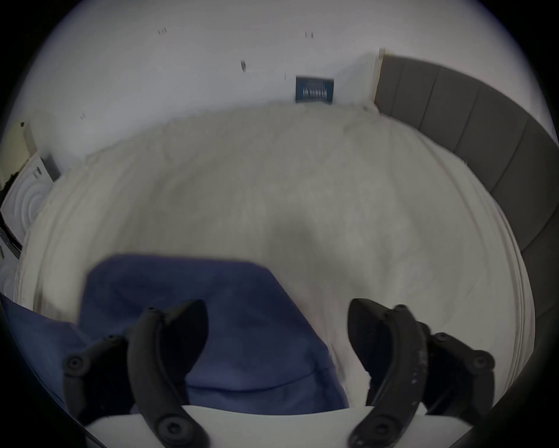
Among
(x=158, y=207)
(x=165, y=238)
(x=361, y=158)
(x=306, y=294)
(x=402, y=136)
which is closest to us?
(x=306, y=294)

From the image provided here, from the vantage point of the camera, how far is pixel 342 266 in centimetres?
13.7

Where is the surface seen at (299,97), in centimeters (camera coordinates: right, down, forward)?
(9.1, -57.3, 62.3)

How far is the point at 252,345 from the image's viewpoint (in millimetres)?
100

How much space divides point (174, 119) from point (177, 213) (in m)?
0.61

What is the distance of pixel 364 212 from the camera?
0.17 metres

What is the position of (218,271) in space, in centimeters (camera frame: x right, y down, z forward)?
(-5.2, 4.1, 13.6)

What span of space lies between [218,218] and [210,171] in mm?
97

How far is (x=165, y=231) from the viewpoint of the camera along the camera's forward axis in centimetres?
16.1

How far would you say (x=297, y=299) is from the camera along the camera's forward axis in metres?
0.12

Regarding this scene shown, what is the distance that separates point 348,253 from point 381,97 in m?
0.75

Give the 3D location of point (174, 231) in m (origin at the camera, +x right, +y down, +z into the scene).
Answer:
(-0.115, 0.008, 0.161)

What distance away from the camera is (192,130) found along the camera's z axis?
370 millimetres

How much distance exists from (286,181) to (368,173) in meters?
0.12

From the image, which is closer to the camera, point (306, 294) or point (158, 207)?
point (306, 294)

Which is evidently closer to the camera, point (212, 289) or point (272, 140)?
point (212, 289)

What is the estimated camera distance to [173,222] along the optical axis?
0.17m

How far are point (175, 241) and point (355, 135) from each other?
1.255 feet

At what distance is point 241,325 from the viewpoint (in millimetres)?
110

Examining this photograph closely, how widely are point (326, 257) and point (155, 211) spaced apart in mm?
210

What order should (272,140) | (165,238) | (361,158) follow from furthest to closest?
(272,140) → (361,158) → (165,238)

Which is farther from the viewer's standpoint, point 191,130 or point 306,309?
point 191,130

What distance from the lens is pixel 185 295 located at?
126 millimetres
